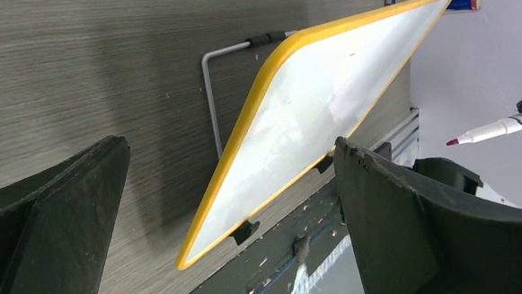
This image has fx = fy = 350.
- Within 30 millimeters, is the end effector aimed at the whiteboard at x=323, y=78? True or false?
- false
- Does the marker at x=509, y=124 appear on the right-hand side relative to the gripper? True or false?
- true
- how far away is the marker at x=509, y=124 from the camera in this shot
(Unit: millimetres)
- 222 millimeters
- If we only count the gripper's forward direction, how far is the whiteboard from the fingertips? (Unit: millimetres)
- 59 millimeters
